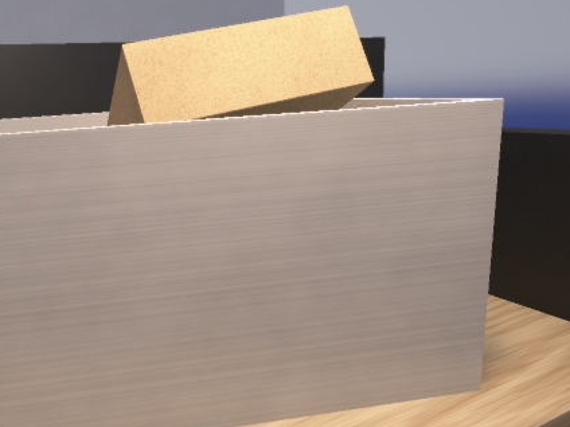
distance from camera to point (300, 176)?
roughly 371 millimeters
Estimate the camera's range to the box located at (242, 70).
roughly 430 millimeters
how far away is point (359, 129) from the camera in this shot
roughly 378 millimeters
